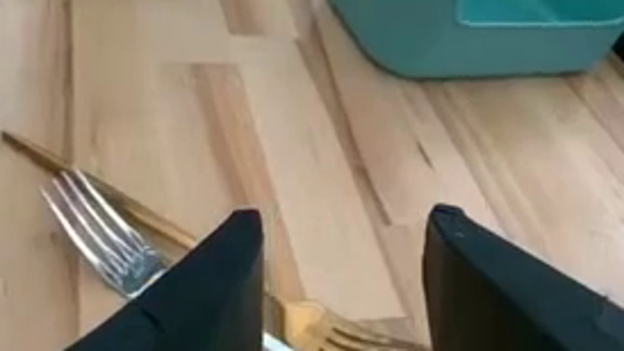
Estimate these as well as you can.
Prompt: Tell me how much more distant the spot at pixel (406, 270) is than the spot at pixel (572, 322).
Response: Approx. 27.0 centimetres.

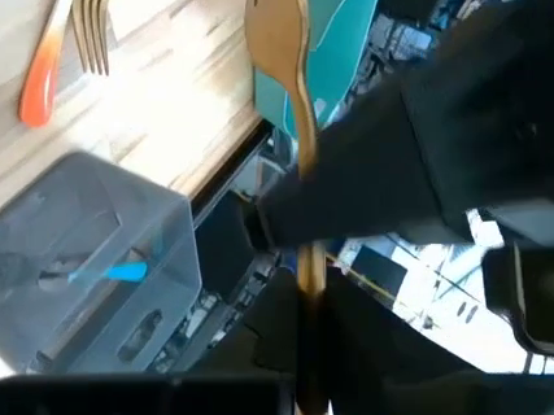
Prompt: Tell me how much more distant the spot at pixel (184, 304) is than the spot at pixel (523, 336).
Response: Approx. 25.8 centimetres.

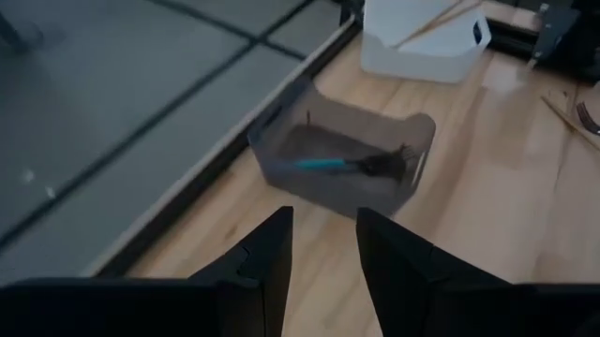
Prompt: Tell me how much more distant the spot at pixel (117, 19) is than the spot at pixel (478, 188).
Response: Approx. 175.7 centimetres.

